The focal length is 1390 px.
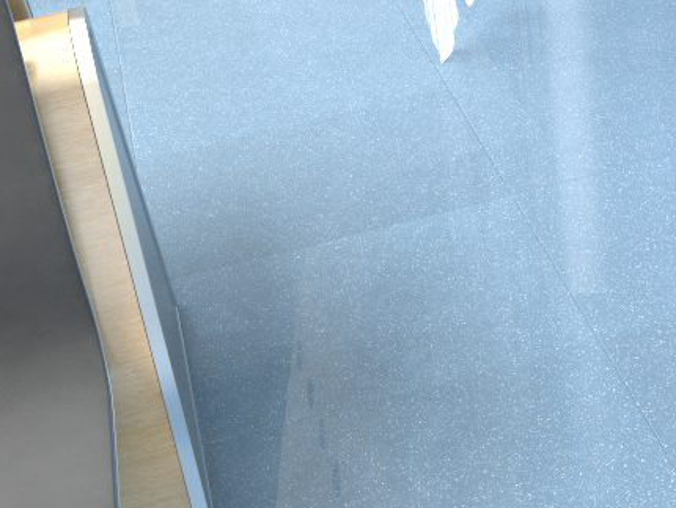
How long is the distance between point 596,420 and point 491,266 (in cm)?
46

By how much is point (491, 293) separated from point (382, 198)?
0.41 metres

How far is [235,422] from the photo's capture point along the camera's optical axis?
239 centimetres

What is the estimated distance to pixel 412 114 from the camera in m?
3.14

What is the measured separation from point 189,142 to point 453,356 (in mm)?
1019

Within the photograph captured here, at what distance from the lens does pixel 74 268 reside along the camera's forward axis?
6.20 ft

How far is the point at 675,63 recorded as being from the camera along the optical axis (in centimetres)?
314

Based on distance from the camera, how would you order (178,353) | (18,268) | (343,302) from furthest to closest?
(343,302)
(178,353)
(18,268)

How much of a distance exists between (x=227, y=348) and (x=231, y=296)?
16cm

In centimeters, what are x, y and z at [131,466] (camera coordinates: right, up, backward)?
(-30, -30, -203)

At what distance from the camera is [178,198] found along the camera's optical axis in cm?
300

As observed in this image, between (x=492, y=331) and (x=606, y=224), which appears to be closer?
(x=492, y=331)

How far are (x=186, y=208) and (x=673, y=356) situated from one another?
1.11m

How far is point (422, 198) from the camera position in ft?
9.37

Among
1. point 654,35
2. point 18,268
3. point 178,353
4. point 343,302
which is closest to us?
point 18,268

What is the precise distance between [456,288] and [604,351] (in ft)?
1.08

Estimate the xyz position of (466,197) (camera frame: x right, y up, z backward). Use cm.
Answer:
(26, 12, -284)

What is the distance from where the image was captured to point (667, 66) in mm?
3136

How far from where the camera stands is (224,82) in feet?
11.2

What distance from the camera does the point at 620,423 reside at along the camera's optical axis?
7.38ft

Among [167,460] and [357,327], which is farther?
[357,327]

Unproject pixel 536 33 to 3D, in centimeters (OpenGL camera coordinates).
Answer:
(48, 53, -336)

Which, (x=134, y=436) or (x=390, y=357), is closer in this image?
(x=134, y=436)
